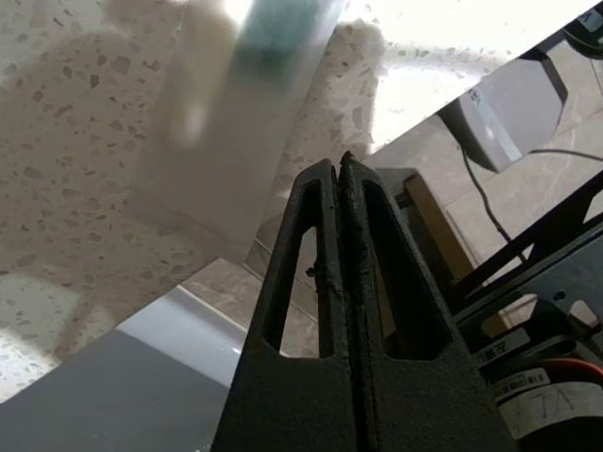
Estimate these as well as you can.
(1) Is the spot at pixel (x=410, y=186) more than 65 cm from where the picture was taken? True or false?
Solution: True
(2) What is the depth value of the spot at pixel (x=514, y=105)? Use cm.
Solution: 98.1
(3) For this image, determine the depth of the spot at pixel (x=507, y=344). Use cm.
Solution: 30.5
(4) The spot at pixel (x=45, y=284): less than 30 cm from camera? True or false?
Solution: True
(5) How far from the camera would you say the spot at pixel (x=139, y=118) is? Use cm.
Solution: 15.9
